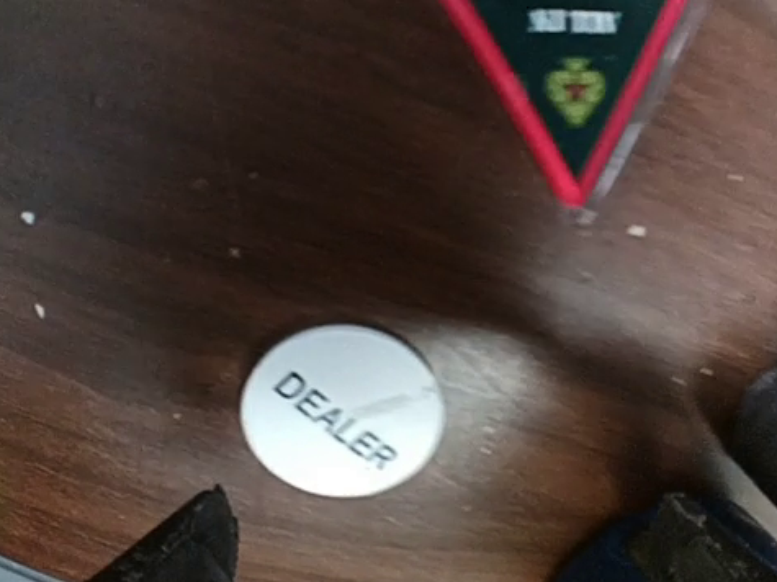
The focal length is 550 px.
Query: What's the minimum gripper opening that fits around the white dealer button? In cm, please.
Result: 4.8 cm
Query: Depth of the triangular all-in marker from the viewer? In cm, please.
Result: 10.7 cm
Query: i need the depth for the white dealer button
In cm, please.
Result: 12.2 cm
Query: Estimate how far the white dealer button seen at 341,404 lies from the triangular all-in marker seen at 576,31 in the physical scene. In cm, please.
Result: 9.8 cm
